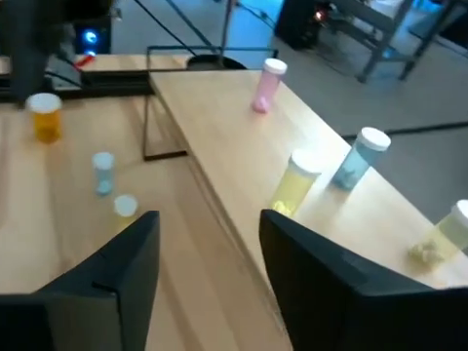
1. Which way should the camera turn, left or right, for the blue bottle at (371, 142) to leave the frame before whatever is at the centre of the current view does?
Left
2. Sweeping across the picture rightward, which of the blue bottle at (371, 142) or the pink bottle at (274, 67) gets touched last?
The blue bottle
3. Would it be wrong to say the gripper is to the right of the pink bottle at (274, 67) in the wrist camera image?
Yes
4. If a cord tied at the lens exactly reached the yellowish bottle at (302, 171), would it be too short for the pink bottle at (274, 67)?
Yes
